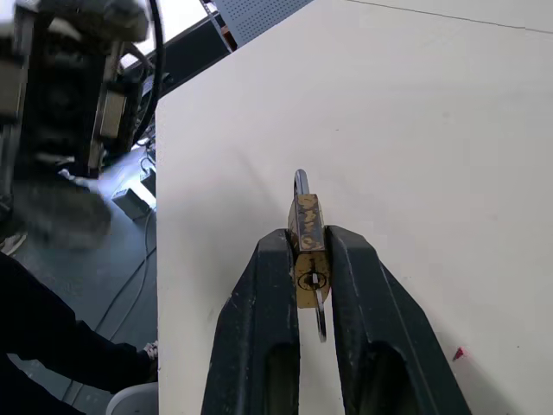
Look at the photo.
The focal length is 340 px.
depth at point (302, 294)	3.6 in.
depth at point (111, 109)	5.3 in.
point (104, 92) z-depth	5.2 in.
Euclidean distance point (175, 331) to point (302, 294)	7.1 in.
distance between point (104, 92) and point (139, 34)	1.1 in.
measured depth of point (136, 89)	5.5 in.
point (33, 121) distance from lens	5.0 in.
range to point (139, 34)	5.3 in.
